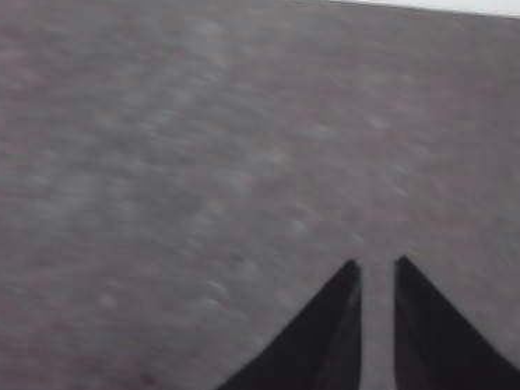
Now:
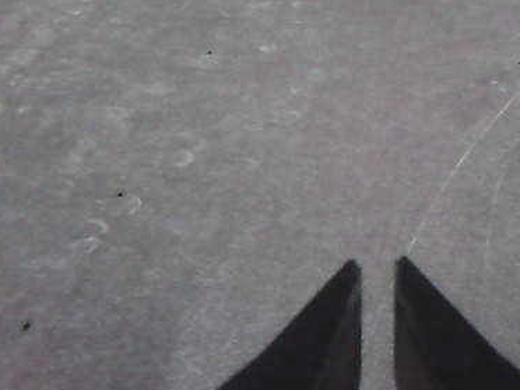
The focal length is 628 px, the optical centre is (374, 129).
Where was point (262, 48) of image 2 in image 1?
[374, 123]
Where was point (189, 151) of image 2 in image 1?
[301, 222]
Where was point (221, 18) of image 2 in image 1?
[337, 90]
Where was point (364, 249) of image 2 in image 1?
hidden
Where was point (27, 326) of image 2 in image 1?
[149, 380]
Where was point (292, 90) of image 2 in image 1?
[399, 167]
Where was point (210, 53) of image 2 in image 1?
[327, 125]
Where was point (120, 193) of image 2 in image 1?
[238, 258]
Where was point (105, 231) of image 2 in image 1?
[223, 294]
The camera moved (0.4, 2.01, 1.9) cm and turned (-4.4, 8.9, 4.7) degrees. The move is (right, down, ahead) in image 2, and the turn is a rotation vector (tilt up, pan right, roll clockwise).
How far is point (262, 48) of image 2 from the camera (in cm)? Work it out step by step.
Match in image 1: (374, 123)
Lens distortion: small
Corrected for the turn = (374, 123) rotated by (4.4, -8.9, -4.7) degrees = (273, 78)
Parallax in y = 78 − 48 = 30 px
Pixels from centre = 78 − 129 = -51 px
Depth = (focal length × move down − pixels from centre × move ahead) ÷ parallax = (628 × 2.01 − (-51) × 1.9) ÷ 30 = (1262.28 − (-96.9)) ÷ 30 = 1359.18 ÷ 30 = 45.3 cm
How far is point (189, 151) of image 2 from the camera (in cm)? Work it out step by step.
Match in image 1: (301, 222)
Lens distortion: small
Corrected for the turn = (301, 222) rotated by (4.4, -8.9, -4.7) degrees = (207, 185)
Parallax in y = 185 − 151 = 34 px
Pixels from centre = 185 − 129 = 56 px
Depth = (focal length × move down − pixels from centre × move ahead) ÷ parallax = (628 × 2.01 − 56 × 1.9) ÷ 34 = (1262.28 − 106.4) ÷ 34 = 1155.88 ÷ 34 = 34.0 cm
